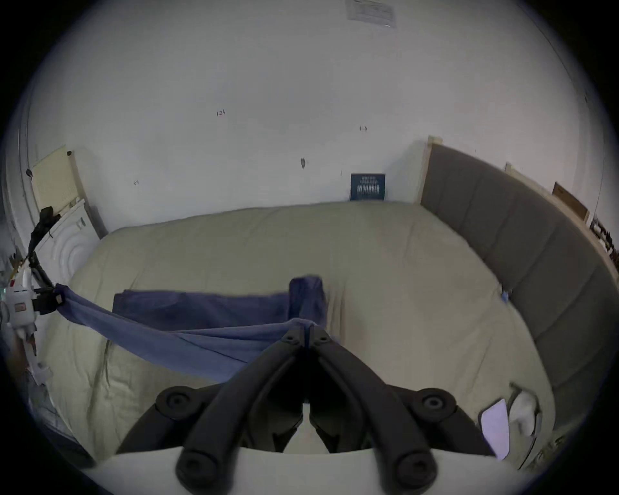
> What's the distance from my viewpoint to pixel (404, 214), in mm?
Somewhere near 683 millimeters.
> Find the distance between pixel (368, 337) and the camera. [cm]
Estimated at 31.9 centimeters.
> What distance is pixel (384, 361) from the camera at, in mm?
That's 277 millimeters.
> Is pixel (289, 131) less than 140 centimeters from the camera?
yes
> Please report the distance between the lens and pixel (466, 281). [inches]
About 14.5 inches from the camera.
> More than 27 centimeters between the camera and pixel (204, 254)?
yes
